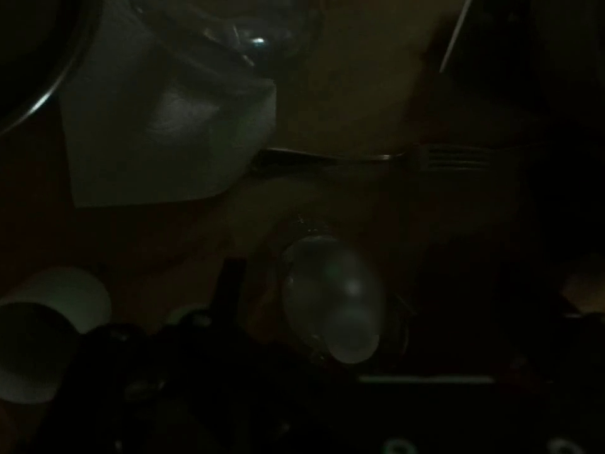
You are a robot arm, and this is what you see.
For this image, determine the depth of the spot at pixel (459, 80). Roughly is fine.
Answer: About 41 centimeters.
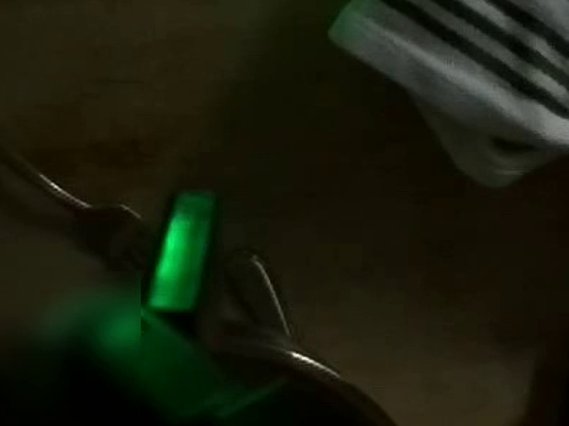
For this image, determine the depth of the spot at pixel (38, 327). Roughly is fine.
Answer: About 55 centimeters.
